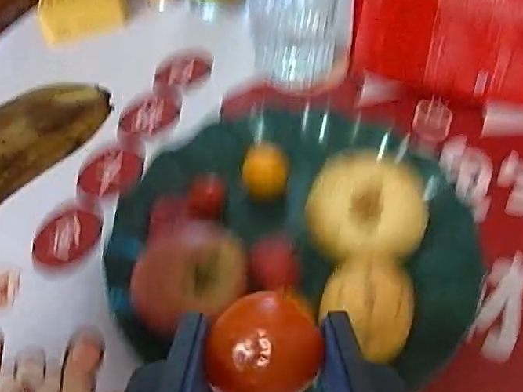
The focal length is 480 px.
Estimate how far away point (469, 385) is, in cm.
25.3
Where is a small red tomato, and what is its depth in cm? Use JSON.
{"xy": [263, 348], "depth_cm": 10.8}
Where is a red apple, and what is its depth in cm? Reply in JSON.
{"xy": [194, 267], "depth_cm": 24.8}
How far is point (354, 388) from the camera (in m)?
0.087
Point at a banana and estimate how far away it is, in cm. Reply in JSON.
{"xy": [37, 129], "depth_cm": 15.3}
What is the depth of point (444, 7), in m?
0.334
